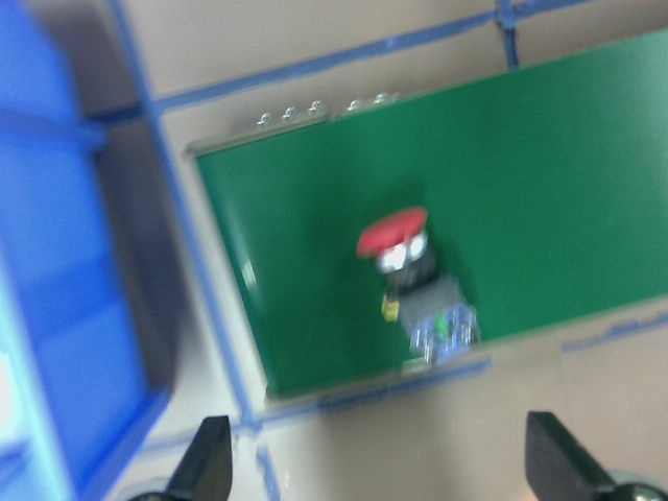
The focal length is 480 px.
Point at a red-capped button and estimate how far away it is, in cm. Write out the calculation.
Location: (400, 227)
Opposite edges: (357, 247), (427, 214)
Size in the image = sqrt((427 - 357)^2 + (247 - 214)^2) = 77 px
Physical size ≈ 4.7 cm
Distance from the camera = focal length * physical size / size in the image = 480 * 4.7 / 77 = 29.3 cm
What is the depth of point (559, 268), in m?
0.299
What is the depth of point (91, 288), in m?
0.302
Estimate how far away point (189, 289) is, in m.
0.371
